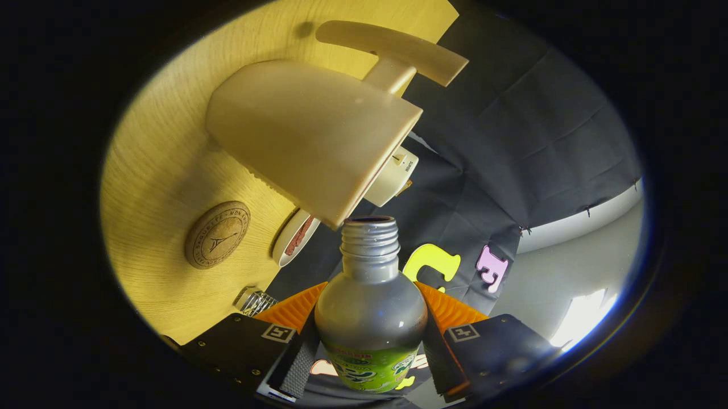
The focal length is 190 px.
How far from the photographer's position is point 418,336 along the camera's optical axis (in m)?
0.081

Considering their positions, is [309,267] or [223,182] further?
[309,267]

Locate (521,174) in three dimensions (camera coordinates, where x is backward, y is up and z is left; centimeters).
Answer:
(-82.9, 26.5, -93.4)

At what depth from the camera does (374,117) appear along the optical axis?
5.4 cm

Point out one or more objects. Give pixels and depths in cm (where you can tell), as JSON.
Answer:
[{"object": "cup", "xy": [306, 137]}, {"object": "table", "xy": [165, 165]}, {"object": "coaster", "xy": [218, 234], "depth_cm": 12.8}, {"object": "bottle", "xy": [369, 307], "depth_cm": 8.0}]

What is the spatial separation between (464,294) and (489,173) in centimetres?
82.4

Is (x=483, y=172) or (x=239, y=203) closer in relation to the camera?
(x=239, y=203)

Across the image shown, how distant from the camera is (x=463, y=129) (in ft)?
2.612

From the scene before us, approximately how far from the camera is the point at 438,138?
2.953 ft

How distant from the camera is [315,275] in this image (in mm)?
645

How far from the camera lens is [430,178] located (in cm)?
92.7

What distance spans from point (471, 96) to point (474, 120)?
15.5 centimetres

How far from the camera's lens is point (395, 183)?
0.424m

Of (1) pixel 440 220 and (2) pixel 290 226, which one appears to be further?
(1) pixel 440 220

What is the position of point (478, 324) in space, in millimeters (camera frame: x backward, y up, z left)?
(-63, -63, -54)

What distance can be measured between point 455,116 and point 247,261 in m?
1.035

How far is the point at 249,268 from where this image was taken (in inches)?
9.93

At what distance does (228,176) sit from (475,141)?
3.500 feet
